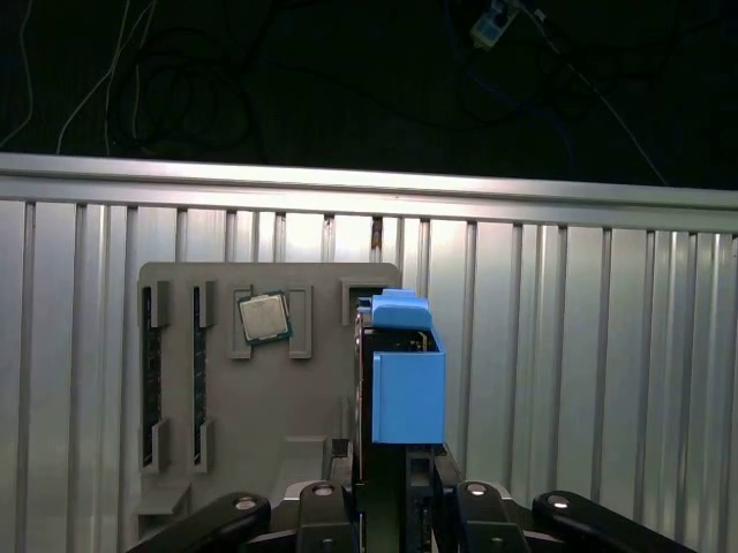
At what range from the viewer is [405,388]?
0.12m

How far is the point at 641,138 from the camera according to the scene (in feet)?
4.06

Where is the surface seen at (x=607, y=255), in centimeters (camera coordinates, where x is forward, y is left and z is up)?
(39.0, -20.5, 2.4)

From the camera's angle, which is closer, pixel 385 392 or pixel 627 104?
pixel 385 392

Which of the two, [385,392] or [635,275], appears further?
[635,275]

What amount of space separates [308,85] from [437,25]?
37.8 cm

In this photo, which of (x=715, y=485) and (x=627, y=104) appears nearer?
(x=715, y=485)

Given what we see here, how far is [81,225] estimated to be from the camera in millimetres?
364

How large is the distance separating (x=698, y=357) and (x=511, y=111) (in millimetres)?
980

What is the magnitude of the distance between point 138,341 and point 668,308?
1.466 ft

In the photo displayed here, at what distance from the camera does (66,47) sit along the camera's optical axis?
1161 millimetres

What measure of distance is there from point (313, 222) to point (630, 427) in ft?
1.06

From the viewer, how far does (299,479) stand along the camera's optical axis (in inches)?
11.15

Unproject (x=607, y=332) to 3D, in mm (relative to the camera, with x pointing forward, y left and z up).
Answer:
(389, -204, -43)

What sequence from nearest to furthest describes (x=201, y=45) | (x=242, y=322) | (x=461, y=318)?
1. (x=242, y=322)
2. (x=461, y=318)
3. (x=201, y=45)

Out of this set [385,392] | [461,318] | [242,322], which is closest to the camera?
[385,392]

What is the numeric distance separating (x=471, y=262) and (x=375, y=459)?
28.0 cm

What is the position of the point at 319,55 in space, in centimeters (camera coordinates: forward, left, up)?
(118.3, 12.8, 59.3)

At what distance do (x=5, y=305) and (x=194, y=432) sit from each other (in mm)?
184

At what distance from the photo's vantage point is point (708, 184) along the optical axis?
4.105ft

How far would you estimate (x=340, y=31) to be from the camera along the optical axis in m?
1.18

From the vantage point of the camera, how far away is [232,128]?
117.8 cm

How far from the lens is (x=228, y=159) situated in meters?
1.18
